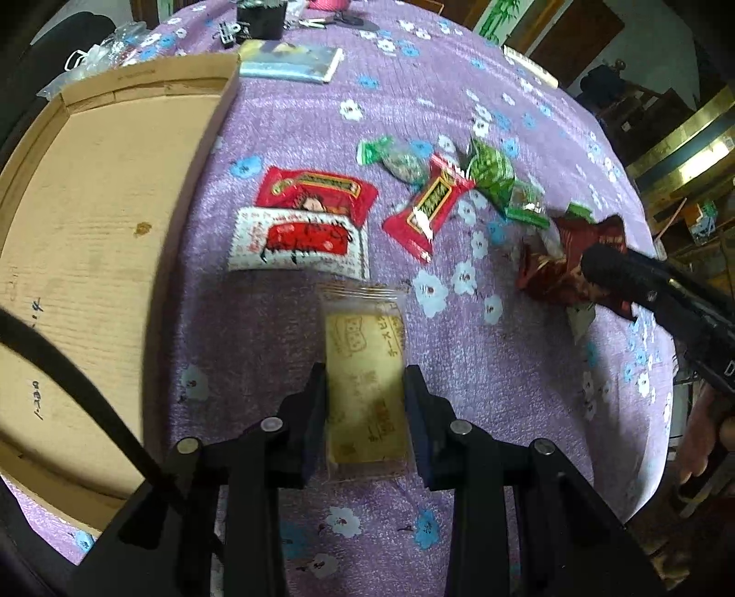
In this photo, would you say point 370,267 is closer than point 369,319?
No

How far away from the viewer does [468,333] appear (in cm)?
15.7

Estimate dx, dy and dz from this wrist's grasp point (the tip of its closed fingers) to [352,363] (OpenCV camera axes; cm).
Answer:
(-0.5, -0.9, -1.5)

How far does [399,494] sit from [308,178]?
17.4 centimetres

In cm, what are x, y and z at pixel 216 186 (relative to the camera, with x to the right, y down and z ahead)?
(-8.9, -7.0, 14.2)

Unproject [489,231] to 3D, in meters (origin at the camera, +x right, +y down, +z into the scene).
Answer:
(0.090, -0.052, 0.186)

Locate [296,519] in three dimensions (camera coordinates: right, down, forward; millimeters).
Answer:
(-33, 105, 104)

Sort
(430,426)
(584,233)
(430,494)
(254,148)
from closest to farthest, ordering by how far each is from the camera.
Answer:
(430,426) < (584,233) < (430,494) < (254,148)

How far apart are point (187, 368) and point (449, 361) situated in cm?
13.6

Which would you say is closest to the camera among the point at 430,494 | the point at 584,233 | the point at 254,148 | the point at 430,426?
the point at 430,426

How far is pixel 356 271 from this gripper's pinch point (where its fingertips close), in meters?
0.054

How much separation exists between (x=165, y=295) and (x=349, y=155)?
14.3 centimetres

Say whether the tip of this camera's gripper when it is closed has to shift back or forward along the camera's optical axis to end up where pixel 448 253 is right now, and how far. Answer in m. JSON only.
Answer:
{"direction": "forward", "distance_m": 0.038}

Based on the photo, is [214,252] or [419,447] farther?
[214,252]

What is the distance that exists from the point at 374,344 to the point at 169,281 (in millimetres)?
106

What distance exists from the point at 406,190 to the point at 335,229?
66mm

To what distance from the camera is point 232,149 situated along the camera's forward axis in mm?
153

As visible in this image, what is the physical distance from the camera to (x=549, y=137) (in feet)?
0.926

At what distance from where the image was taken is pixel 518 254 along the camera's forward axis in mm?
190

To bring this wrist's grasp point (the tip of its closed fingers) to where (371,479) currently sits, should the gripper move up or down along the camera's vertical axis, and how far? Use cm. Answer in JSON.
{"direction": "down", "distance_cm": 4.0}

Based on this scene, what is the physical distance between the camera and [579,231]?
4.10 inches

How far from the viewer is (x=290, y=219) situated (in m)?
0.142

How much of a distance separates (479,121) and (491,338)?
204 millimetres

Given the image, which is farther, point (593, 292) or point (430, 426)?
point (593, 292)

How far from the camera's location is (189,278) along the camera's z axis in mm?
126

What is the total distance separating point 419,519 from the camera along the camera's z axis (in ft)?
0.381

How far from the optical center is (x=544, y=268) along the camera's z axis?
152mm
